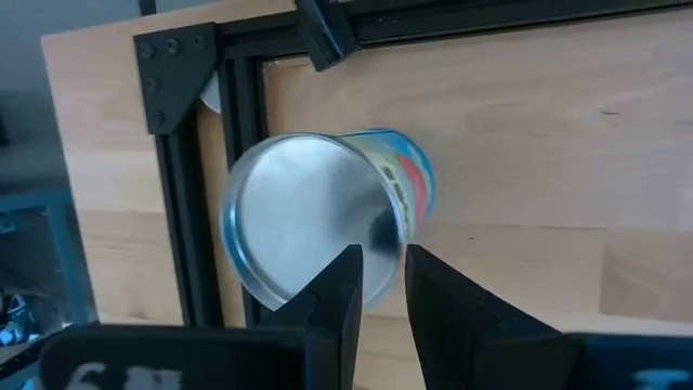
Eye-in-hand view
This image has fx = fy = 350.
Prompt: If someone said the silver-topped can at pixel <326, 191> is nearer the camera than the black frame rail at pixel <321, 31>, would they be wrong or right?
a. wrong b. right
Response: b

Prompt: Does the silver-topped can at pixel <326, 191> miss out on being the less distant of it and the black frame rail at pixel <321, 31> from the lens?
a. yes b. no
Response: b

